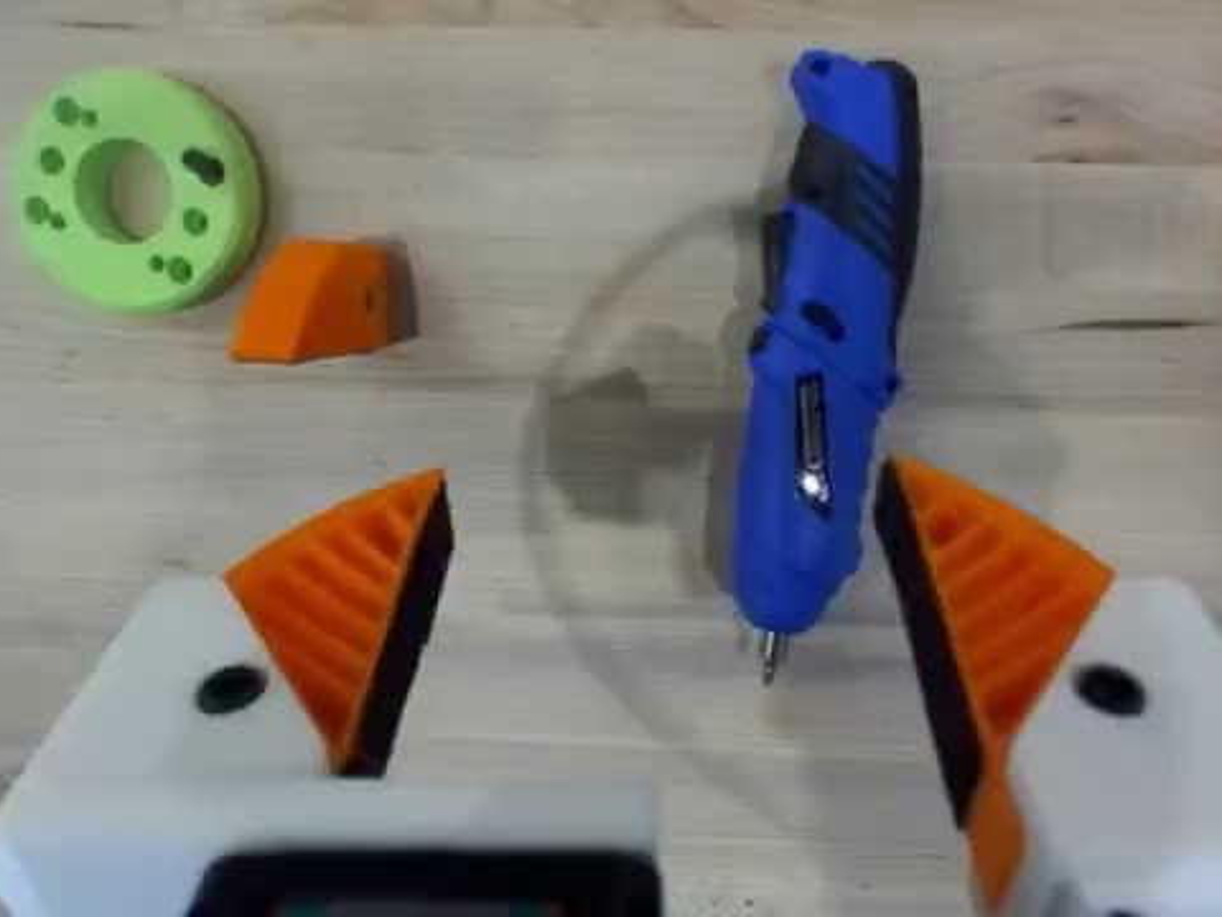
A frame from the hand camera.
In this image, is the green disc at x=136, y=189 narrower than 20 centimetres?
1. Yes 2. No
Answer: 1.
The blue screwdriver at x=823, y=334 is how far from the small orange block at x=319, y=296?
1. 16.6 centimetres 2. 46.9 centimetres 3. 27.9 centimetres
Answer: 1.
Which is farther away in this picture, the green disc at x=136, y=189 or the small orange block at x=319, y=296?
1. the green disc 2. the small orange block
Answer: 1.
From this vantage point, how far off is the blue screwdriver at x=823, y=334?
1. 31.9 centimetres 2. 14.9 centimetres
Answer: 1.
